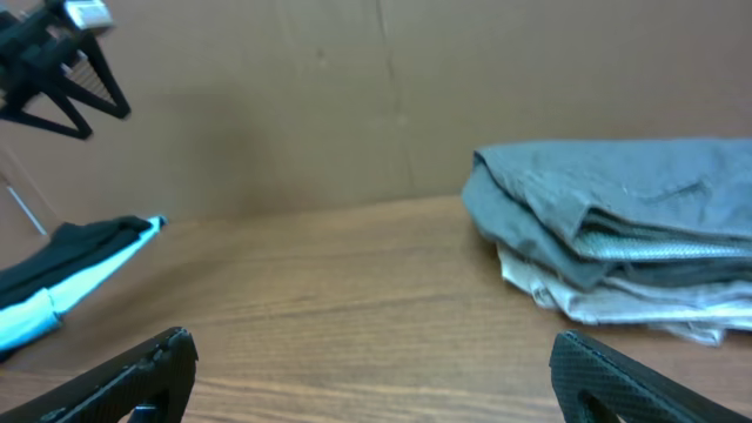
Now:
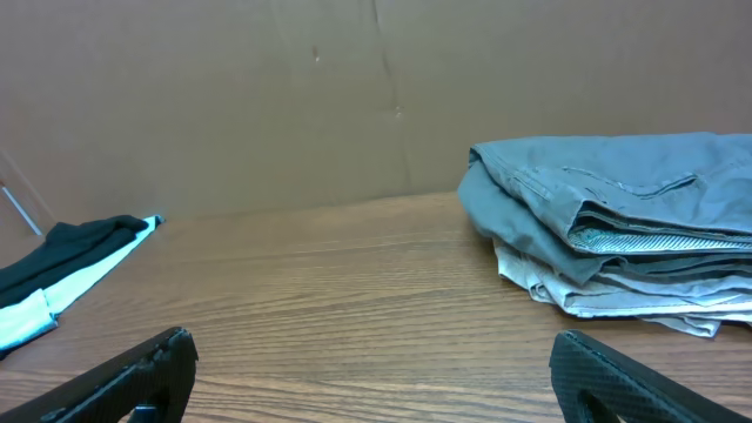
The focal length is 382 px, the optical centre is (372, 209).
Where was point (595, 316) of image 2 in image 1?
[599, 322]
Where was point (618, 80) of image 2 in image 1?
[623, 85]
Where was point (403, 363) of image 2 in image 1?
[406, 367]
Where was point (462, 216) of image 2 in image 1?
[466, 220]
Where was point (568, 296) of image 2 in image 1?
[572, 301]
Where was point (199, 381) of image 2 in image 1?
[201, 382]
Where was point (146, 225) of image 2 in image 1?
[150, 225]
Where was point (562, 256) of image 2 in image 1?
[566, 261]
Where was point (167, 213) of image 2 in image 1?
[170, 214]
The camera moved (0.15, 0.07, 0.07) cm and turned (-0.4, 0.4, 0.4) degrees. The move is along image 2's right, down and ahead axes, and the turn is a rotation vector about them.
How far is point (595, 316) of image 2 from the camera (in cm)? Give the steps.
In image 1: (599, 322)
Lens distortion: small
With the camera's turn undone = (599, 322) rotated by (0.4, -0.4, -0.4) degrees = (596, 317)
Disparity in x = 596 − 595 = 1 px, too small to triangulate
Estimated depth ≈ 31.4 cm
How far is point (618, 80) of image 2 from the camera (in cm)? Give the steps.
In image 1: (623, 85)
Lens distortion: small
With the camera's turn undone = (623, 85) rotated by (0.4, -0.4, -0.4) degrees = (619, 81)
Disparity in x = 619 − 618 = 1 px, too small to triangulate
Estimated depth ≈ 52.0 cm
